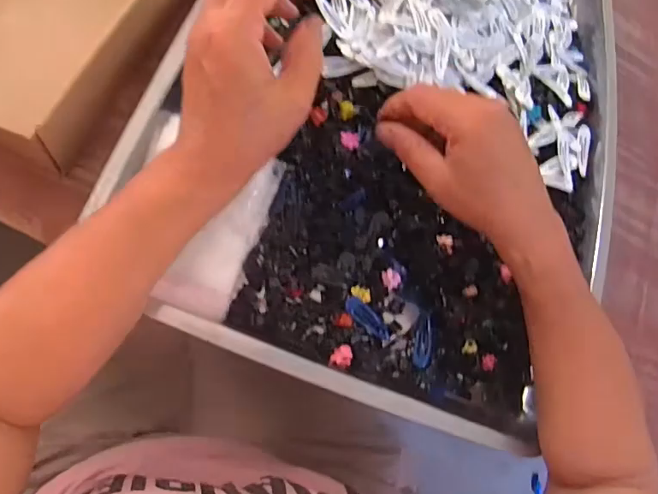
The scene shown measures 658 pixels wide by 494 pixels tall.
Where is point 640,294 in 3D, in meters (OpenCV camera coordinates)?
(0.316, 0.050, 0.461)

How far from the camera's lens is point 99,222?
0.269 m

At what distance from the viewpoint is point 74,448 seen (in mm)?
444

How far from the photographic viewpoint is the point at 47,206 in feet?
1.212

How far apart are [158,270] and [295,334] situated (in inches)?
4.81

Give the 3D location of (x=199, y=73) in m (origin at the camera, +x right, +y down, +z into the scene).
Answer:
(-0.065, -0.090, 0.257)

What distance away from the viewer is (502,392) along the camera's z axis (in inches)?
15.67

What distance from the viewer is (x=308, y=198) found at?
391 millimetres

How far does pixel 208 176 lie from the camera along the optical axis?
277 mm

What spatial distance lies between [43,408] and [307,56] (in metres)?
0.247

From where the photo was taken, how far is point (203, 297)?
0.358 meters

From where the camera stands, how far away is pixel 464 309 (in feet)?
1.307

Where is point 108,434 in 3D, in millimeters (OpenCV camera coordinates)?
(-210, 191, 469)

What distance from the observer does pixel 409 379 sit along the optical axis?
392 mm
